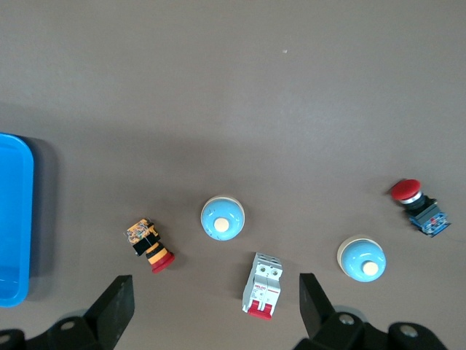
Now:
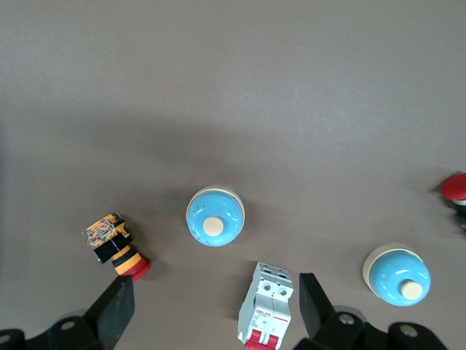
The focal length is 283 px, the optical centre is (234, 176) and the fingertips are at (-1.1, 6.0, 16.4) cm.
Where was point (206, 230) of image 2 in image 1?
[216, 228]
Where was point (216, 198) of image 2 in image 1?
[223, 204]
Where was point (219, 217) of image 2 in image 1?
[225, 218]
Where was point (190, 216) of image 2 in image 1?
[204, 218]
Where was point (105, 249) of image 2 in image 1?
[141, 245]
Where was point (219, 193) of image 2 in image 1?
[225, 200]
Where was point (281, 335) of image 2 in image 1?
[274, 304]
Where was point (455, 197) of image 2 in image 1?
[402, 197]
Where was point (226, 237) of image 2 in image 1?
[231, 233]
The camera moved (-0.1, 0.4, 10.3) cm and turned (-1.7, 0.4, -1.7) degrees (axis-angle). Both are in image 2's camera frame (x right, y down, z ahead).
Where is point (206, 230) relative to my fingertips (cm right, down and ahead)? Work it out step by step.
In image 1: (216, 228)
Lens distortion: small, but the point shifts too little to triangulate reliably
Depth by eye ≈ 27.8 cm
Right of the camera = (x - centre x) * depth / focal length = (206 - 234) * 27.8 / 283 = -2.8 cm
Down from the camera = (y - centre y) * depth / focal length = (230 - 176) * 27.8 / 283 = 5.3 cm
From the fingertips = (right, down, depth) - fingertips = (-2.8, 5.3, 27.8) - (-1.1, 6.0, 16.4) = (-1.7, -0.7, 11.4) cm
Between the fingers? no
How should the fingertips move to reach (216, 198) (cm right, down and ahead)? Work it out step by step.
In image 1: (223, 204)
Lens distortion: small
With the camera's turn undone = (223, 204) rotated by (1.7, -0.4, 1.7) degrees = (220, 195)
Disparity in x = 220 - 216 = 4 px, too small to triangulate
Depth by eye ≈ 28.6 cm
Right of the camera = (x - centre x) * depth / focal length = (216 - 234) * 28.6 / 283 = -1.8 cm
Down from the camera = (y - centre y) * depth / focal length = (198 - 176) * 28.6 / 283 = 2.2 cm
From the fingertips = (right, down, depth) - fingertips = (-1.8, 2.2, 28.6) - (-1.1, 6.0, 16.4) = (-0.7, -3.8, 12.2) cm
Between the fingers? no
